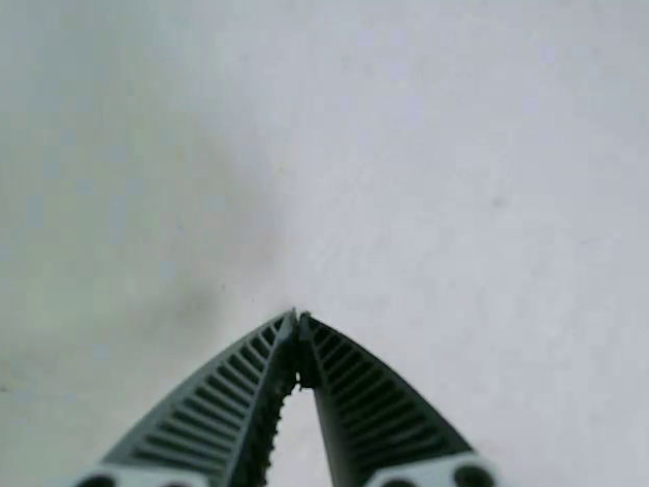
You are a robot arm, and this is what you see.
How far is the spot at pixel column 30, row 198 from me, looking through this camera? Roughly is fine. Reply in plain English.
Looking through the camera, the spot at pixel column 30, row 198 is about 130 mm away.

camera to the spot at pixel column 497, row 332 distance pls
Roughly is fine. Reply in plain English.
The spot at pixel column 497, row 332 is at a depth of 160 mm.

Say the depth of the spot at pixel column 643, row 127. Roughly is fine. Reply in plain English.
The range from the camera to the spot at pixel column 643, row 127 is 180 mm.

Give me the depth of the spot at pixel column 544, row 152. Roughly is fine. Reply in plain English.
The spot at pixel column 544, row 152 lies at roughly 169 mm from the camera.

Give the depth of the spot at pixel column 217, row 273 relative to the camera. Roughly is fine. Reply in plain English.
The estimated depth of the spot at pixel column 217, row 273 from the camera is 140 mm.

